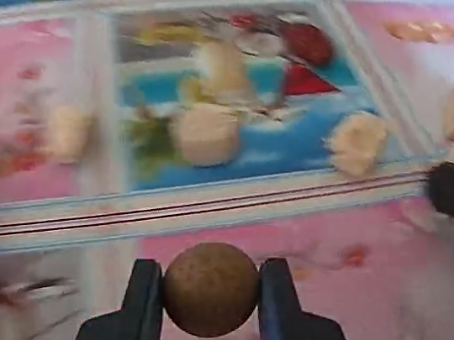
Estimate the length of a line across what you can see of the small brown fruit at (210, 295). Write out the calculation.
Physical span ≈ 2.1 cm
Opposite edges: (210, 242), (210, 337)
Apparent span = 337 - 242 = 95 px
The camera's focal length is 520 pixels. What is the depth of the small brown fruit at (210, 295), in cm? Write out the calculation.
Distance = focal length * physical span / apparent span = 520 * 2.1 / 95 = 11.5 cm
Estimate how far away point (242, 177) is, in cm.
21.4
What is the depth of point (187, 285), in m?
0.11
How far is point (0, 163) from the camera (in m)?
0.21
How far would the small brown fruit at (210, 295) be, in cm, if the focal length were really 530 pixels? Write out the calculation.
Distance = focal length * physical span / apparent span = 530 * 2.1 / 95 = 11.7 cm
